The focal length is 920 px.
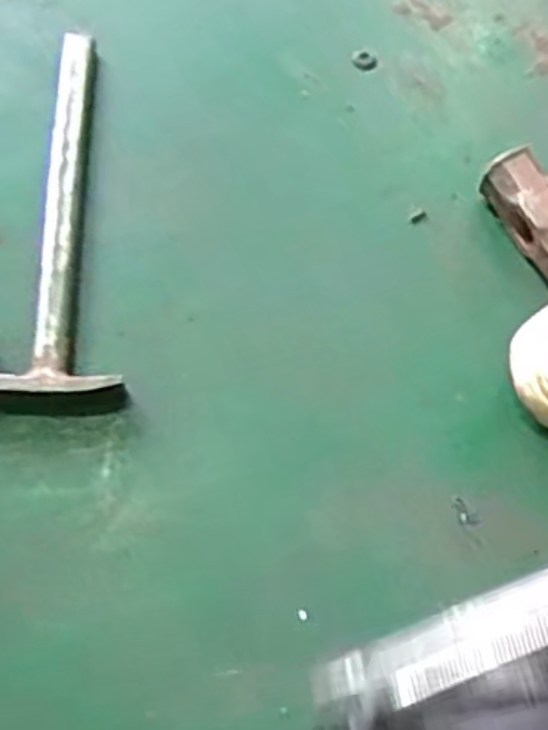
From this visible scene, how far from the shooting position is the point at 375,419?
0.609 m

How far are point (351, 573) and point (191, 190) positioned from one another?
30.3 centimetres

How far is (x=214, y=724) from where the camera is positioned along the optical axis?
1.684ft

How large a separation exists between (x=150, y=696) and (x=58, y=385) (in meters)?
0.195

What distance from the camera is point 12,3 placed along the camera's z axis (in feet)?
2.429

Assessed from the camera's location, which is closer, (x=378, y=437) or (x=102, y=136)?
(x=378, y=437)

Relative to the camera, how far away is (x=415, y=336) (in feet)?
2.083

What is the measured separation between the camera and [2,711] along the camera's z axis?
0.506 metres

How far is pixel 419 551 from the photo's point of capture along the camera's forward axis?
0.561 m

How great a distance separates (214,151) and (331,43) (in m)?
0.135

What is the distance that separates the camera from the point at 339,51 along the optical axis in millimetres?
736

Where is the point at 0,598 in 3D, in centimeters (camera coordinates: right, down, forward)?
(-15.8, 13.6, 53.6)

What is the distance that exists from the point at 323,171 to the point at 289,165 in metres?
0.026

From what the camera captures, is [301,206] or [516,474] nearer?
[516,474]

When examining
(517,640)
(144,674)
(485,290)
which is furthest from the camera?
(485,290)

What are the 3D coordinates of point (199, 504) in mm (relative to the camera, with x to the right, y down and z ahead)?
(-47, 87, 575)

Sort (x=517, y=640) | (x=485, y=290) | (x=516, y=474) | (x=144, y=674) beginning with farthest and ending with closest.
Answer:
(x=485, y=290)
(x=516, y=474)
(x=144, y=674)
(x=517, y=640)

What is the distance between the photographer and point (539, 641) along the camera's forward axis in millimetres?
217

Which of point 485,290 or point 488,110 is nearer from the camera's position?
point 485,290

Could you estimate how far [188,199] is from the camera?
678mm

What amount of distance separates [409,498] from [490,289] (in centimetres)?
16.9

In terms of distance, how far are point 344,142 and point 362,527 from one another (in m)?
0.303

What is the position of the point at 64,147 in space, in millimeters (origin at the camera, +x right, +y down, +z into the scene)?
(-145, -151, 660)
